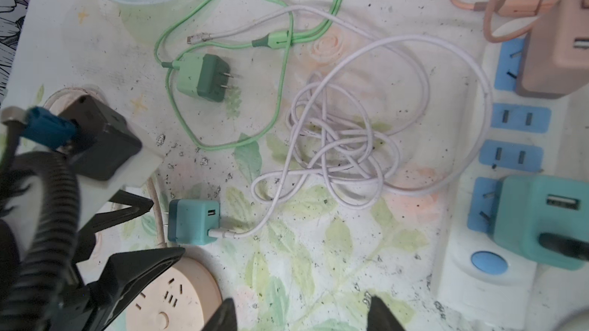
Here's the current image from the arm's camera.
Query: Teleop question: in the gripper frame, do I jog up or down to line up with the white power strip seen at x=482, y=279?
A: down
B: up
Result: A: down
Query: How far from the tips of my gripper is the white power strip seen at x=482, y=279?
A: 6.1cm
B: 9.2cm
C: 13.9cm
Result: C: 13.9cm
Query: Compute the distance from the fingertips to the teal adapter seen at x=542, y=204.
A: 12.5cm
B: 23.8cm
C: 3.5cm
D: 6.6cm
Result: A: 12.5cm
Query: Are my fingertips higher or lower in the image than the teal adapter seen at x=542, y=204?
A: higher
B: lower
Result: B: lower
